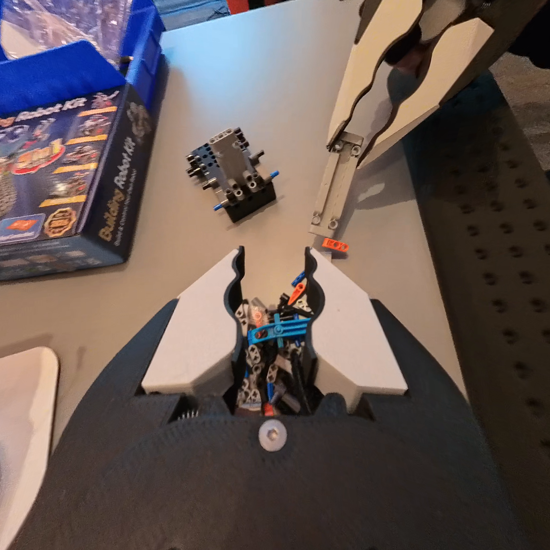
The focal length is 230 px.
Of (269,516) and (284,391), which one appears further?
(284,391)

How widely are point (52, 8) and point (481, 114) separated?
1.867 feet

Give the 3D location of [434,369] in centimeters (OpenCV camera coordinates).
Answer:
(4.6, 2.7, 6.7)

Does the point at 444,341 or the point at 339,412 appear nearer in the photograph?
the point at 339,412

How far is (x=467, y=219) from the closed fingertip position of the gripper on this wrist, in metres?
0.171

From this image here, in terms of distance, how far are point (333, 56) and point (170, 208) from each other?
12.52 inches

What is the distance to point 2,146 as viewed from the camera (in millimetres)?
282

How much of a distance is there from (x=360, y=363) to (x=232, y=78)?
442mm

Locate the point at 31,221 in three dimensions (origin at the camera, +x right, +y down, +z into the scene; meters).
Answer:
(-0.237, -0.053, 0.225)

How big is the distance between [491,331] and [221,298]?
0.192m

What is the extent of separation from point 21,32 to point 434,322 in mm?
658

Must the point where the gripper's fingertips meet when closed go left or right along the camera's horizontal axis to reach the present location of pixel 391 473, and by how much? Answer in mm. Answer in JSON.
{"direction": "right", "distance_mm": 22}

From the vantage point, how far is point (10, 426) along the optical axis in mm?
214

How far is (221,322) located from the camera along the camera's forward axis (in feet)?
0.270

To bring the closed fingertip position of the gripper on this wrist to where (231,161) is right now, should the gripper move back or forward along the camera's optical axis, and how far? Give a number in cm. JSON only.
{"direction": "forward", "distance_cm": 6.1}

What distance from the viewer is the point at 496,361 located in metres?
0.158

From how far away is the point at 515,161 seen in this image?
20.6 centimetres

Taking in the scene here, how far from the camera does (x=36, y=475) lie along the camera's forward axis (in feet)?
0.641

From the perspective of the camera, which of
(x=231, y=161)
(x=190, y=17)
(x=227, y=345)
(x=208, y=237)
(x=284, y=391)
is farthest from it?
(x=190, y=17)

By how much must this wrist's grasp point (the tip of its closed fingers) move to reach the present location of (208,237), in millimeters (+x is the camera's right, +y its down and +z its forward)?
(-74, -26, 105)

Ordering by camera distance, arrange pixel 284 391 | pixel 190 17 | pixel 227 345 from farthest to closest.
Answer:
pixel 190 17 > pixel 284 391 > pixel 227 345

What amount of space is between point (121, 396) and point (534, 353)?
0.234m

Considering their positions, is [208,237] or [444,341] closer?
[444,341]

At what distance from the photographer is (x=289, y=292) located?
21.9 centimetres

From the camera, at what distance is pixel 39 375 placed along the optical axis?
228 mm

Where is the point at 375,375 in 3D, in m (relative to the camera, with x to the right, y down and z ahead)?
(0.028, 0.028, 0.065)

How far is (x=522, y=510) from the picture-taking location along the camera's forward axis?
0.443 feet
